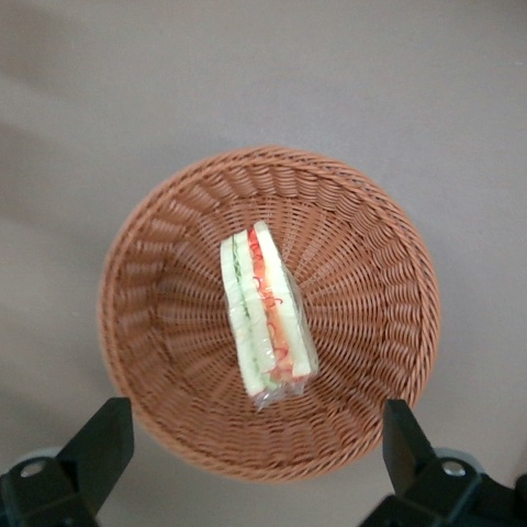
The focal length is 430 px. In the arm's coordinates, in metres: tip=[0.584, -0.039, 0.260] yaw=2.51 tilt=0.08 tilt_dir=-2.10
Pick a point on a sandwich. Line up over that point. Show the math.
Sandwich: at (264, 314)
Going straight down, the gripper lands at: (276, 325)
Gap right in the picture ~ -0.010 m
Gap up in the picture ~ 0.007 m
Picture right, in the arm's axes = (cos(yaw), sin(yaw)) = (cos(2.51), sin(2.51)) = (-0.807, 0.590)
Picture up, in the arm's axes = (-sin(yaw), cos(yaw)) = (-0.590, -0.807)
Move = gap right * picture right + gap up * picture up = -0.010 * (-0.807, 0.590) + 0.007 * (-0.590, -0.807) = (0.004, -0.012) m
New position = tip + move = (0.584, -0.039) + (0.004, -0.012) = (0.588, -0.051) m
Distance to move = sqrt(0.004**2 + (-0.012)**2) = 0.013 m
Lined up already (within 0.02 m)? 0.013 < 0.02, so yes
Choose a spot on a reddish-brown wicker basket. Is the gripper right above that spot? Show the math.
Reddish-brown wicker basket: at (378, 286)
Going straight down, the gripper lands at: (276, 325)
Gap right in the picture ~ 0.092 m
Gap up in the picture ~ 0.015 m
Picture right, in the arm's axes = (cos(yaw), sin(yaw)) = (cos(2.51), sin(2.51)) = (-0.807, 0.590)
Picture up, in the arm's axes = (-sin(yaw), cos(yaw)) = (-0.590, -0.807)
Move = gap right * picture right + gap up * picture up = 0.092 * (-0.807, 0.590) + 0.015 * (-0.590, -0.807) = (-0.083, 0.042) m
New position = tip + move = (0.584, -0.039) + (-0.083, 0.042) = (0.501, 0.003) m
Distance to move = sqrt((-0.083)**2 + 0.042**2) = 0.093 m
Lined up (within 0.02 m)? 0.093 >= 0.02, so no
